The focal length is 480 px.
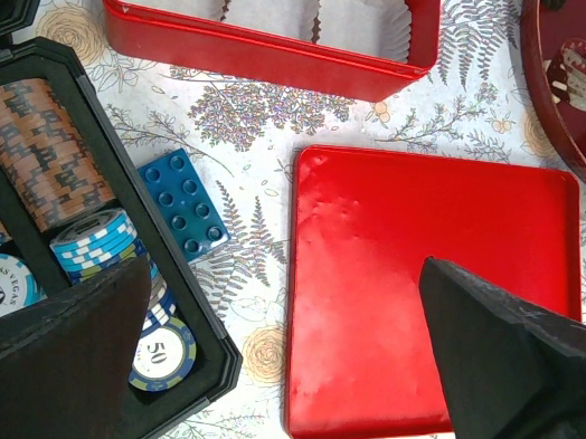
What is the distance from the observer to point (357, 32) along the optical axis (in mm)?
346

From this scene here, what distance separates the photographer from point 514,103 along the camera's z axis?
0.394 metres

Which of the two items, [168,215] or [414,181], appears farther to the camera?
[414,181]

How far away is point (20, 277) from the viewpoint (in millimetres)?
229

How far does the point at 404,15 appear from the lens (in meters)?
0.337

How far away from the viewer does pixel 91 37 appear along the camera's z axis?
29.5 centimetres

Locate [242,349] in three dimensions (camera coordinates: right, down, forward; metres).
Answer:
(-0.033, 0.085, 0.315)

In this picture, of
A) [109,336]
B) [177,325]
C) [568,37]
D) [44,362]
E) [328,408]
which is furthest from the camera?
[568,37]

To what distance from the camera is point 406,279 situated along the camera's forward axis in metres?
0.354

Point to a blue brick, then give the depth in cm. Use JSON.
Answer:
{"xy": [185, 204], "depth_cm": 28.9}

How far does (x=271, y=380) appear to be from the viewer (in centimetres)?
32.0

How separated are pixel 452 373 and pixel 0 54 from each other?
0.247 metres

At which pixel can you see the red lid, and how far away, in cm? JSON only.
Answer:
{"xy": [381, 295], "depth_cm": 34.7}

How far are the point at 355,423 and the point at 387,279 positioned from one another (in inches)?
4.06

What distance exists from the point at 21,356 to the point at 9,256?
0.588 feet

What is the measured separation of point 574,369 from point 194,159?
270mm

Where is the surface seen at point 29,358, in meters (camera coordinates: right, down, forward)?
(-0.044, 0.023, 0.081)

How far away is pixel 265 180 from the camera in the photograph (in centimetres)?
32.6

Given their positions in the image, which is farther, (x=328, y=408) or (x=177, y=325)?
(x=328, y=408)
